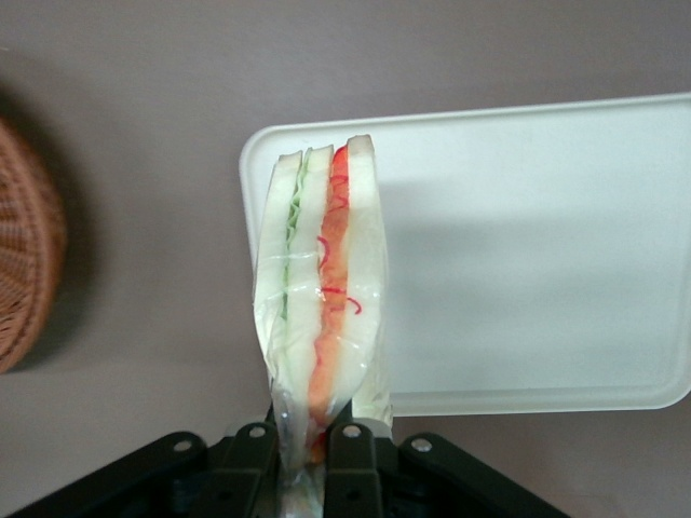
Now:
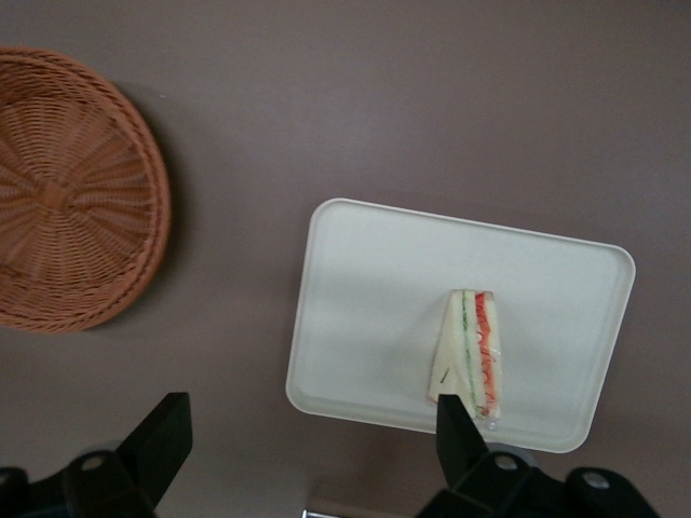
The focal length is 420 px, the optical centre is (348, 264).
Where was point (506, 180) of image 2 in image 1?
[506, 36]
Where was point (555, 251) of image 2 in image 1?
[602, 127]
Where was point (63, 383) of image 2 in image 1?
[19, 436]
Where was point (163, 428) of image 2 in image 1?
on the gripper
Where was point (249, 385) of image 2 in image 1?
[230, 397]
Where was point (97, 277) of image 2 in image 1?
[5, 307]
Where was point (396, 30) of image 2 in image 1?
out of view
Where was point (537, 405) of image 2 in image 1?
[614, 349]
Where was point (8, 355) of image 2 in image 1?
out of view
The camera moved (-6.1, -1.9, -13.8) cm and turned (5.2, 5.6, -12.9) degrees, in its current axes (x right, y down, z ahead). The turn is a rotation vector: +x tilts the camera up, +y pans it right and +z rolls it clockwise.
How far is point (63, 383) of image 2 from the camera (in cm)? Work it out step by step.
Same point in image 1: (19, 436)
Lens distortion: small
Without the rotation = (19, 436) rotated by (-5.2, -5.6, 12.9) degrees = (-107, 406)
Parallax in x = -107 - 63 = -170 px
Pixels from centre = -107 - 348 = -455 px
Depth = (focal length * move right - pixels from centre * move ahead) / parallax = (420 * (-6.1) - (-455) * (-13.8)) / (-170) = (-2562 - 6279) / (-170) = -8841 / (-170) = 52.0 cm
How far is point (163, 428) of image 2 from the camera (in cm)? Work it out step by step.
Same point in image 1: it moves with the camera, so can't triangulate
Depth: about 12.5 cm
